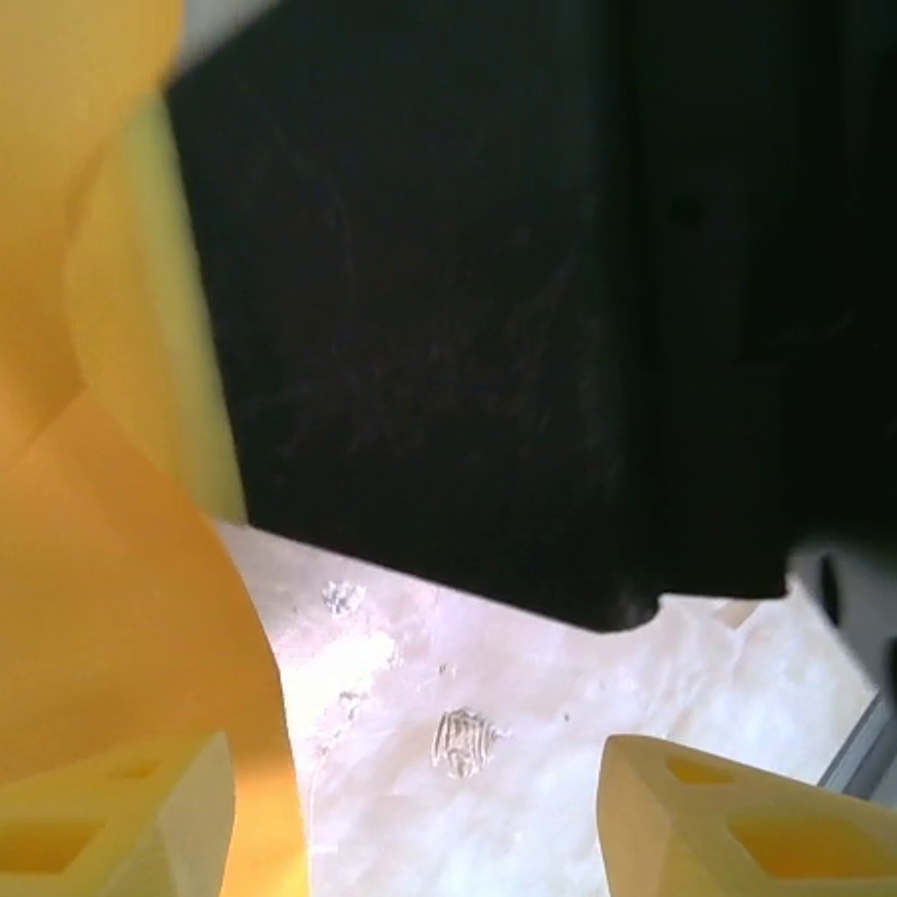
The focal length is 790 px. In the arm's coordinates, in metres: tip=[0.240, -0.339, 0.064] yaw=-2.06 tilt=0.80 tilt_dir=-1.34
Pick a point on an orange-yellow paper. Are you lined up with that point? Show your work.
Orange-yellow paper: pixel (14, 601)
Going straight down, the gripper lands at: (239, 692)
Gap right in the image ~ -0.035 m
Gap up in the image ~ 0.017 m
Image right, in the arm's axes = (cos(yaw), sin(yaw)) = (cos(-2.06), sin(-2.06)) = (-0.470, -0.883)
Image up, in the arm's axes = (-sin(yaw), cos(yaw)) = (0.883, -0.470)
Move = gap right * image right + gap up * image up = -0.035 * (-0.470, -0.883) + 0.017 * (0.883, -0.470) = (0.031, 0.023) m
New position = tip + move = (0.240, -0.339) + (0.031, 0.023) = (0.271, -0.316) m
Length of the move = sqrt(0.031**2 + 0.023**2) = 0.039 m
Lined up (within 0.02 m)? 0.039 >= 0.02, so no
